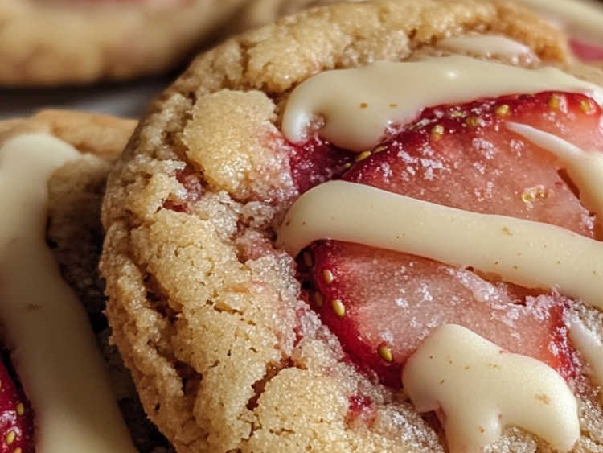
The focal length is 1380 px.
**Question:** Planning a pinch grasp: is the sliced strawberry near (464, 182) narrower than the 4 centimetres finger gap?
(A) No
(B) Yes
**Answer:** B

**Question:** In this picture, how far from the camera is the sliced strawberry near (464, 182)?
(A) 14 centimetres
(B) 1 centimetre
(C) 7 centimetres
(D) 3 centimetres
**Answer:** A

